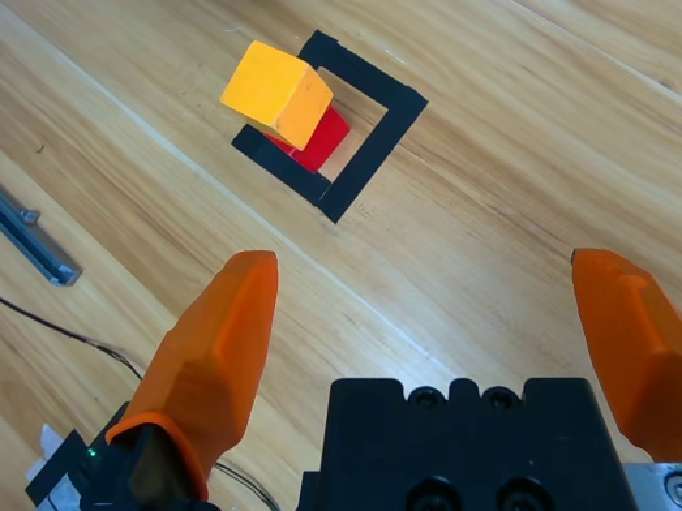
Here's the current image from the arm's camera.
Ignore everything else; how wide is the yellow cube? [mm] around 53 mm
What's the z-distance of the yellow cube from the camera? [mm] around 273 mm
